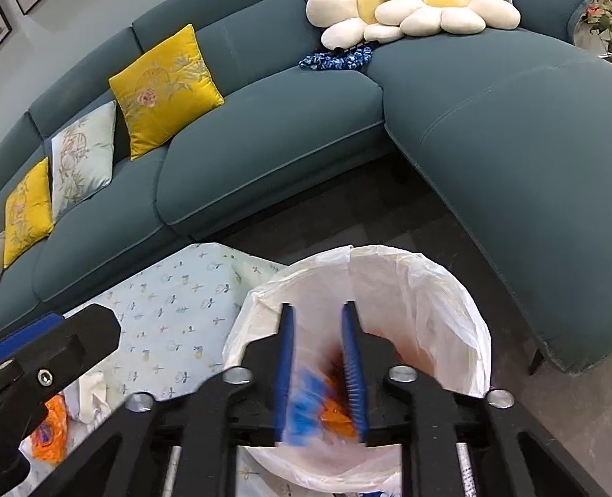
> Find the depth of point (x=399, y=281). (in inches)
13.5 inches
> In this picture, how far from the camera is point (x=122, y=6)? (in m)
0.969 meters
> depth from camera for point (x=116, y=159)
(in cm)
113.3 centimeters
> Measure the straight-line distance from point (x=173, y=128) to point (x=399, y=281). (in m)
1.013 meters
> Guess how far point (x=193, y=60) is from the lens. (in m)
0.980 meters
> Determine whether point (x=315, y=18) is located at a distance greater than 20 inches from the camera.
yep
